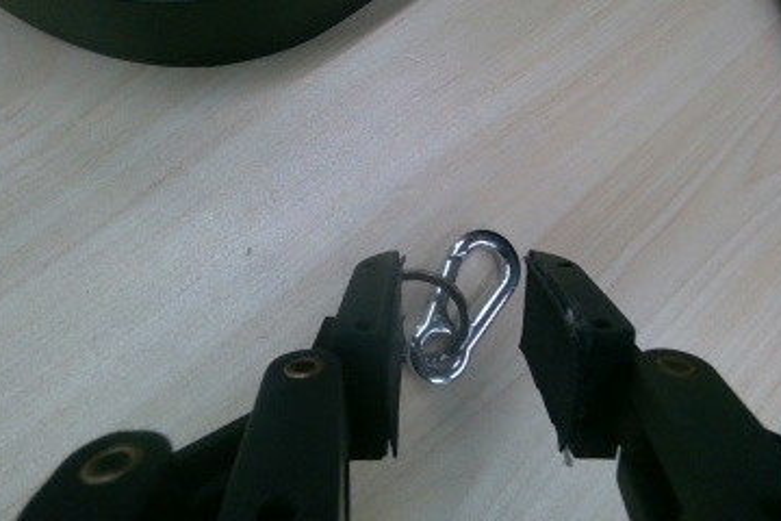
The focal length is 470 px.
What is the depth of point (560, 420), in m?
0.084
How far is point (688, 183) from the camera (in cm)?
16.6
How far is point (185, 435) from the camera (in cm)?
12.6
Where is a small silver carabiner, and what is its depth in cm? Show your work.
Pixel: (439, 365)
Edges: (417, 372), (501, 237)
Apparent span = sqrt((501 - 417)^2 + (372 - 237)^2) = 159 px
Physical span: about 4.8 cm
Depth = focal length * physical span / apparent span = 470 * 4.8 / 159 = 14.2 cm
